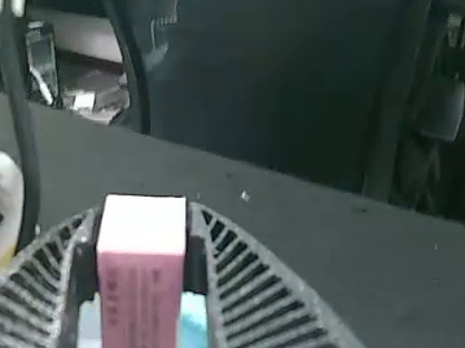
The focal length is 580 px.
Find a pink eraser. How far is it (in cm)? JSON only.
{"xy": [139, 338], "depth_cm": 12.9}
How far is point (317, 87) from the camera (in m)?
0.72
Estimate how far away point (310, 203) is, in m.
0.45
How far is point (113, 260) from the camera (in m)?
0.12
